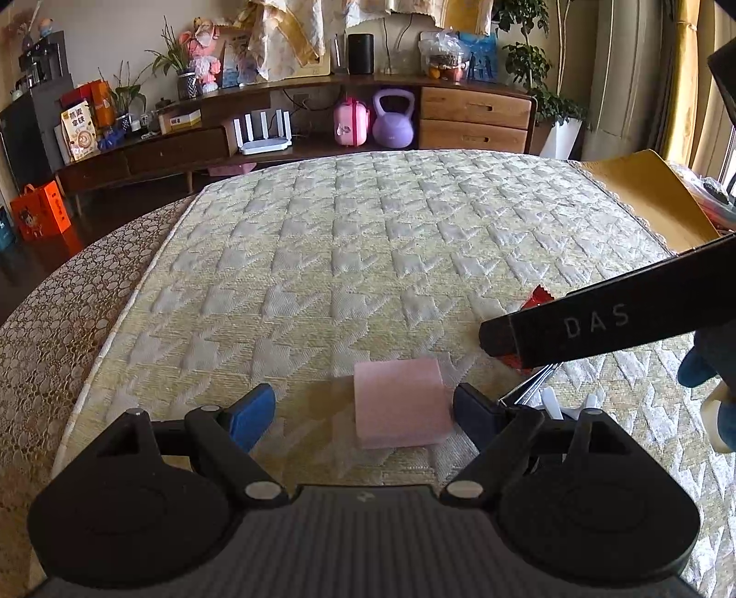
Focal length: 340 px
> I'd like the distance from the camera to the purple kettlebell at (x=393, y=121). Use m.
1.313 m or so.
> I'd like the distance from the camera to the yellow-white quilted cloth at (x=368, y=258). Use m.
0.248 m or so.
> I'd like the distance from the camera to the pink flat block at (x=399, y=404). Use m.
0.151 m or so.
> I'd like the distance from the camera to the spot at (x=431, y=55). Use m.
1.204 m or so.
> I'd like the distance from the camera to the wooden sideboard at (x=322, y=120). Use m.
1.544 m or so.
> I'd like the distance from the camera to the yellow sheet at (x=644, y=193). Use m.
0.377 m or so.
